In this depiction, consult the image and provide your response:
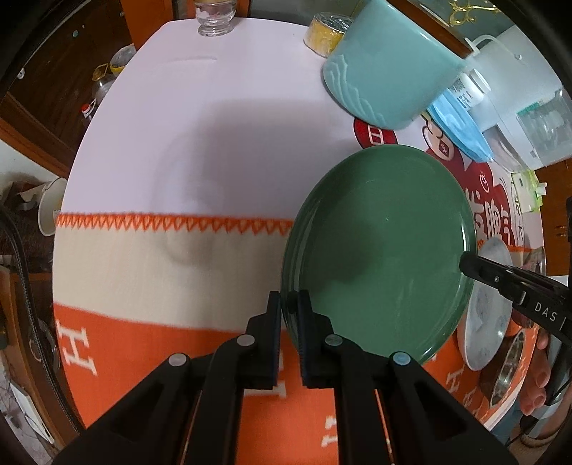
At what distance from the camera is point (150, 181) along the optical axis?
5.62 inches

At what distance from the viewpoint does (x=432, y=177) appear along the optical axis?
139 millimetres

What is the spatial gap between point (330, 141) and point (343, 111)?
45mm

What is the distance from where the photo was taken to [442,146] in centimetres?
21.7

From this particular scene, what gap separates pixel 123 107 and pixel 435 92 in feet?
0.91

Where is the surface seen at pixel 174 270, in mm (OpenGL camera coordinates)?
(-77, -20, -141)

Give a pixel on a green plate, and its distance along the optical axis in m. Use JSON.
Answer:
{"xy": [383, 247], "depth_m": 0.143}

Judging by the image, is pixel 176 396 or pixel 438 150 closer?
pixel 176 396

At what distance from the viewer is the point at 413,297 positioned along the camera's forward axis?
6.02 inches

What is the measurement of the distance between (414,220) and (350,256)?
0.06m

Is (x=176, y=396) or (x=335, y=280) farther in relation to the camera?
(x=335, y=280)

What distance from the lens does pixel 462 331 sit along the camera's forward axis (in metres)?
0.17

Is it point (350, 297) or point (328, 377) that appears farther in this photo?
point (350, 297)

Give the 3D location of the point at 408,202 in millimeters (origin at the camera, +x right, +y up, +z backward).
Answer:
(91, 29, -142)

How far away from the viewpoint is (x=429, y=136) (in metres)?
0.21

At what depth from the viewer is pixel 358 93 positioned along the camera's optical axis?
0.15m

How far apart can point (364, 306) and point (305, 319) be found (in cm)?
6.8

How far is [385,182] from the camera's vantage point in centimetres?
13.5
